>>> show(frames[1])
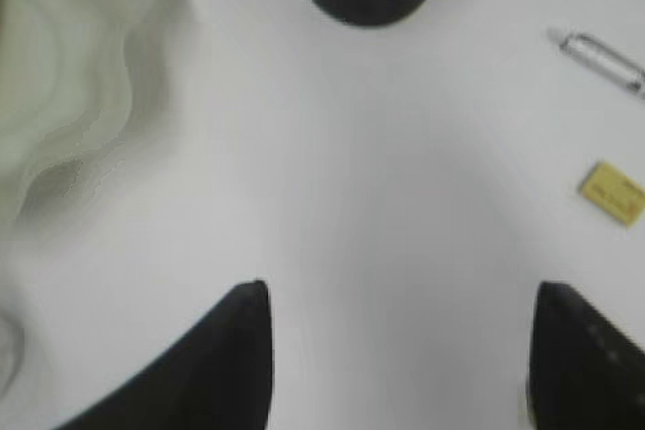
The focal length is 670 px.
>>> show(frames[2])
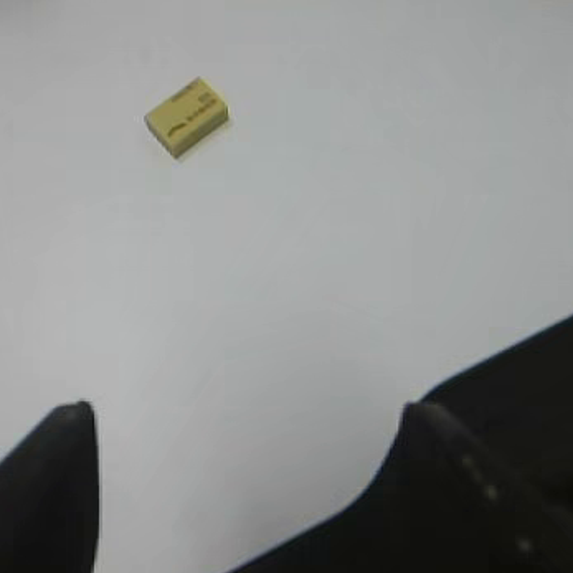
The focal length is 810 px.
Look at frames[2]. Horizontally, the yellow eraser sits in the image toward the left.
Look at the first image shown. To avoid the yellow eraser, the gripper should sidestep left.
